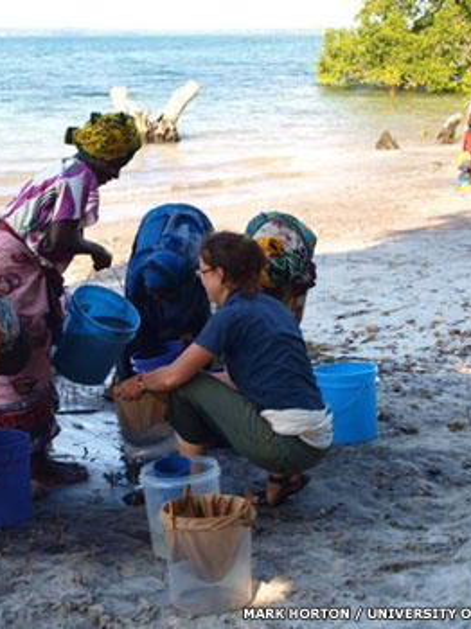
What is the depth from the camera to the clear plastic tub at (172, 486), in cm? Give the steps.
Opposite edges: (218, 462), (151, 543)
Actual size parallel to the image plane: about 36.3 cm
Apparent size = sqrt((218 - 151)^2 + (543 - 462)^2) = 105 px
Focal length: about 1120 px
Distance = focal length * actual size / apparent size = 1120 * 36.3 / 105 = 387.2 cm
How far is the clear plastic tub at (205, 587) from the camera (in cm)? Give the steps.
Opposite edges: (166, 570), (252, 570)
Actual size parallel to the image plane: about 25.7 cm
Apparent size = 252 - 166 = 86 px
Distance = focal length * actual size / apparent size = 1120 * 25.7 / 86 = 334.7 cm
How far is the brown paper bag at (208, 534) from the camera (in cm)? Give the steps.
Opposite edges: (209, 493), (209, 581)
Actual size parallel to the image plane: about 26.0 cm
Apparent size = 581 - 493 = 88 px
Distance = focal length * actual size / apparent size = 1120 * 26.0 / 88 = 330.9 cm
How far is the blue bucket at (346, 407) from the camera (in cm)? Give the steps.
Opposite edges: (345, 361), (345, 445)
Actual size parallel to the image plane: about 36.3 cm
Apparent size = 445 - 361 = 84 px
Distance = focal length * actual size / apparent size = 1120 * 36.3 / 84 = 484.0 cm
